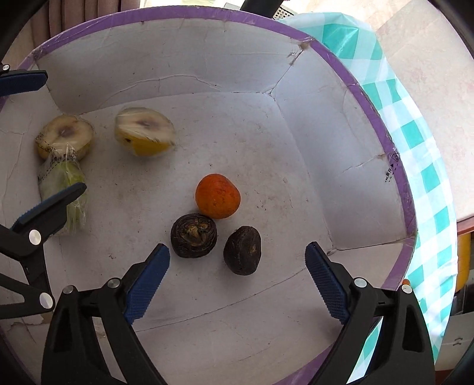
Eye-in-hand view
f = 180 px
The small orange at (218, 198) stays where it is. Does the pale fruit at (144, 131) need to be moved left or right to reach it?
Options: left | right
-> right
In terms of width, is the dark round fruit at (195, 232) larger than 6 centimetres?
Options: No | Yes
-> No
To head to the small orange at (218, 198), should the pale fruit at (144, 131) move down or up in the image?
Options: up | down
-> down
